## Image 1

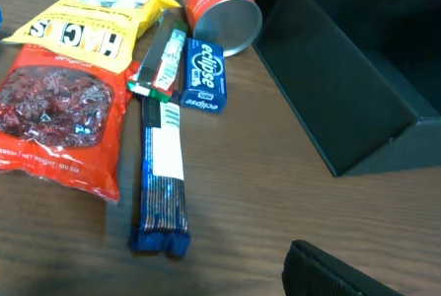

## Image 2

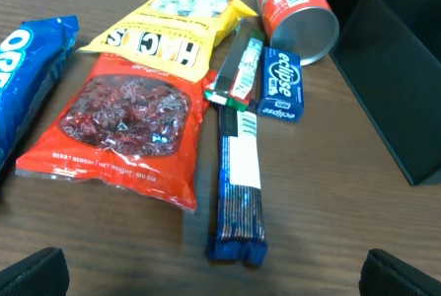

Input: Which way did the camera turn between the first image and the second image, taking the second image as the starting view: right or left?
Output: Right.
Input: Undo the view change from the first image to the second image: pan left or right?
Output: Right.
